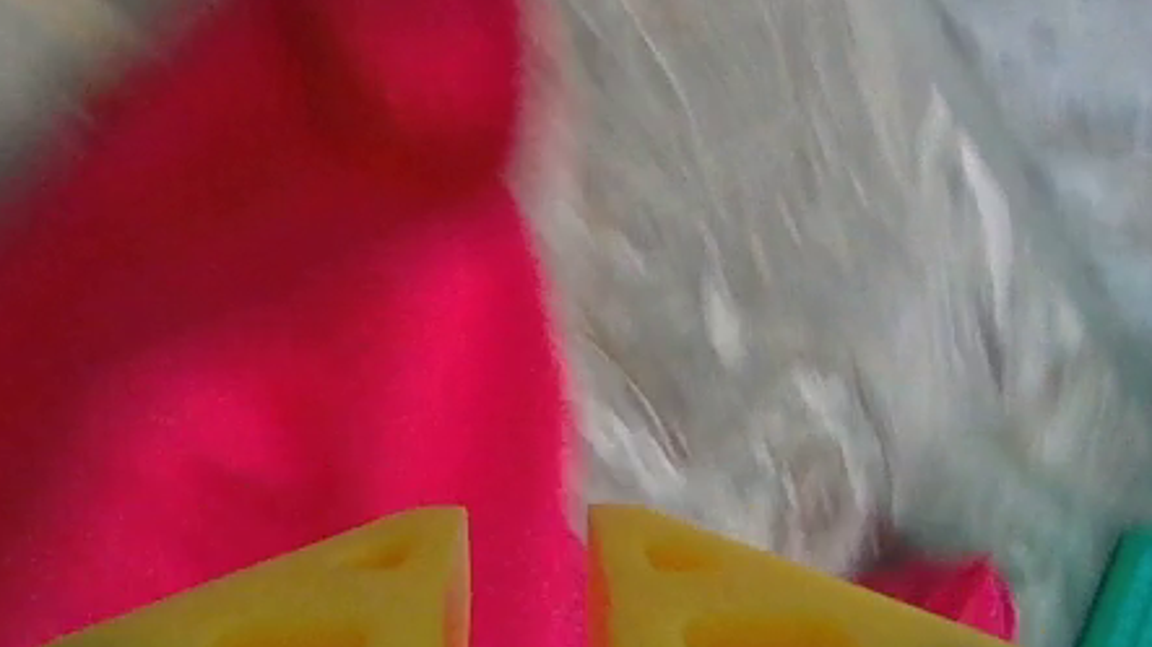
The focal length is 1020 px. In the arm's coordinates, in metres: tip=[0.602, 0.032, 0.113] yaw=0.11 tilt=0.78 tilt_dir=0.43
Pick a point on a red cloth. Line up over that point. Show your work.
Red cloth: pixel (248, 331)
Spot straight below the gripper: (169, 338)
Gap right in the image ~ 0.012 m
Gap up in the image ~ -0.001 m
Image right, in the arm's axes = (cos(yaw), sin(yaw)) = (cos(0.11), sin(0.11)) = (0.994, 0.110)
Image up, in the arm's axes = (-sin(yaw), cos(yaw)) = (-0.110, 0.994)
Move = gap right * image right + gap up * image up = 0.012 * (0.994, 0.110) + (-0.001) * (-0.110, 0.994) = (0.012, 0.000) m
Goal = tip + move = (0.602, 0.032) + (0.012, 0.000) = (0.614, 0.032) m
Distance to move = sqrt(0.012**2 + 0.000**2) = 0.012 m
Lined up before the move (within 0.02 m)? 0.012 < 0.02, so yes
